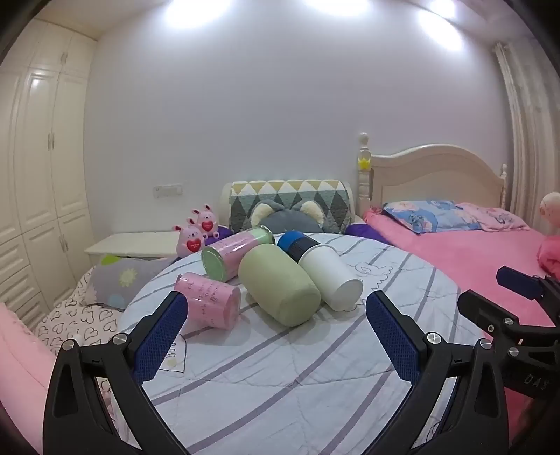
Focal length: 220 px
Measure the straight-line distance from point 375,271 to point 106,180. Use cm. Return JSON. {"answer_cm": 189.4}
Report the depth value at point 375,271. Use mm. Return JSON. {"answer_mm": 359}
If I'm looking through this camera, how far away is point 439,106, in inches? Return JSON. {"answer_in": 41.6}
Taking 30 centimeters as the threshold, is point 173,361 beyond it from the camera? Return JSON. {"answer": false}
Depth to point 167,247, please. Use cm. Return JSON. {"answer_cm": 116.1}
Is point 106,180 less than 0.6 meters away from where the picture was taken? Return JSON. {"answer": false}
